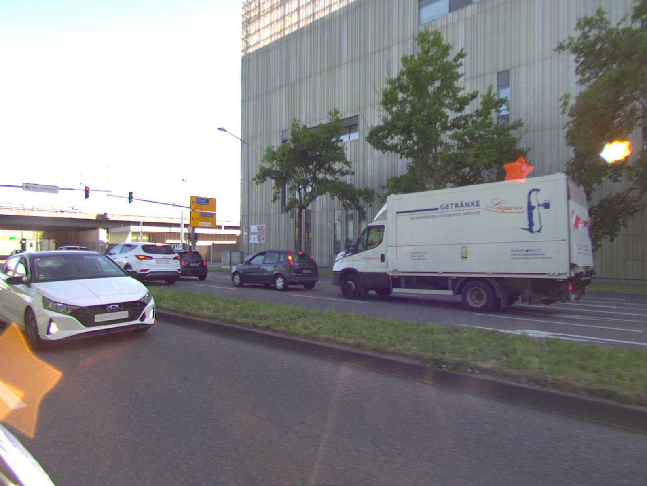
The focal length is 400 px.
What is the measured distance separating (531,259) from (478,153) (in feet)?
33.9

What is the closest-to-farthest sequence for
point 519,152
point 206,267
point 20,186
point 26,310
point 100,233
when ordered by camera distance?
1. point 26,310
2. point 519,152
3. point 206,267
4. point 20,186
5. point 100,233

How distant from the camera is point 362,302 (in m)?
11.3

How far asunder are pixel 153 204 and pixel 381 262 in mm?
26539

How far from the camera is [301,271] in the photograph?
14230mm

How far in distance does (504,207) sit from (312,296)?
657 centimetres

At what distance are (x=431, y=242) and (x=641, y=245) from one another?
57.1ft

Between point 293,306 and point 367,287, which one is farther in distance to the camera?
point 367,287

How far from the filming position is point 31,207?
59.8 m

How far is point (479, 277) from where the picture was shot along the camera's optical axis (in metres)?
9.19

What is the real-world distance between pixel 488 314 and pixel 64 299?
8381mm

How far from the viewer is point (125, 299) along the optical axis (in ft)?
24.8

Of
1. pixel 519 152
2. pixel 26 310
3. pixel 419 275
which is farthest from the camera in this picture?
pixel 519 152

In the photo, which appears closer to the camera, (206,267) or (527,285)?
(527,285)

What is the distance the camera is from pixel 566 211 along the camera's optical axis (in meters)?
8.05

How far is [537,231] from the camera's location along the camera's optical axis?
8441 millimetres

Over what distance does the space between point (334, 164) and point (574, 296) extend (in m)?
21.0

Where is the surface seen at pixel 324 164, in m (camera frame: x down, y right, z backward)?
(-5.18, 0.07, -27.51)

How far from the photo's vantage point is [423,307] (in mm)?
10378

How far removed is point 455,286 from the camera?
987 centimetres

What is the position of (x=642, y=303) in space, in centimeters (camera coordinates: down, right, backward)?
(183, 986, -1239)

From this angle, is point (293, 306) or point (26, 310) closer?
point (26, 310)

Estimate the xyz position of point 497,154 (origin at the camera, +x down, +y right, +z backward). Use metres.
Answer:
(-3.78, 7.65, -17.67)
